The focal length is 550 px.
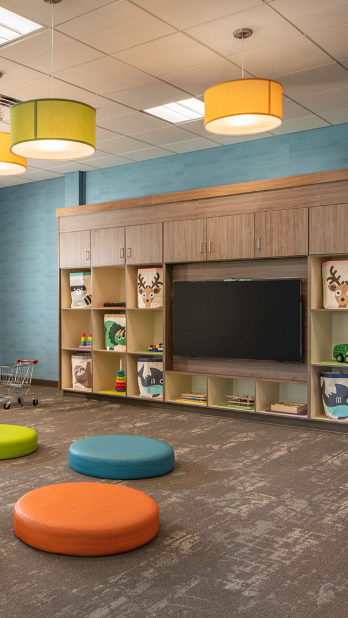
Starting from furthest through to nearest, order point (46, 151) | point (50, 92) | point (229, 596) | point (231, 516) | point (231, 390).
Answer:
point (231, 390)
point (50, 92)
point (46, 151)
point (231, 516)
point (229, 596)

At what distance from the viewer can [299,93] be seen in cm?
543

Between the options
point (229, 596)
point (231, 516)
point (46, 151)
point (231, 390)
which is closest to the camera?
point (229, 596)

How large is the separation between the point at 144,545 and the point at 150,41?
373 centimetres

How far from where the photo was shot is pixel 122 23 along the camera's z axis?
4.16 meters

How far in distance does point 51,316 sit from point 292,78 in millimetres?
5474

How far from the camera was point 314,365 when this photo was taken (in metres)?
5.70

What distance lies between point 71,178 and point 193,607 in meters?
7.25

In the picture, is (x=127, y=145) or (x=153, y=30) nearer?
(x=153, y=30)

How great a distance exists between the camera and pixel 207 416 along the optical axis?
649 centimetres

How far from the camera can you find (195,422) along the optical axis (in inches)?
242

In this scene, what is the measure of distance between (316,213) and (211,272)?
1546 mm

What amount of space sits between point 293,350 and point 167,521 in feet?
10.0

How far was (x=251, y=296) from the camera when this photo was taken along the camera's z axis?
625cm

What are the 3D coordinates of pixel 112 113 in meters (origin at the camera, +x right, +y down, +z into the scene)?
(-0.67, -2.14, 6.04)

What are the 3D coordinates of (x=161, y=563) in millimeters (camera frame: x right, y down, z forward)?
(-64, 1264, 2738)

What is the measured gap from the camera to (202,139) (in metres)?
6.81

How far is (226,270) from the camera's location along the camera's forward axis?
657 cm

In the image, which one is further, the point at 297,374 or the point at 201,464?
the point at 297,374

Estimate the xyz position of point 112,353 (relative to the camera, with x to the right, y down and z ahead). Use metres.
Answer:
(-0.83, 0.60, 7.52)

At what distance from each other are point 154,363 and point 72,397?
5.28 feet

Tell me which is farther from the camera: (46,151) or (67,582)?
(46,151)

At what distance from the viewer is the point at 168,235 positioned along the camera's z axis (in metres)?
6.75
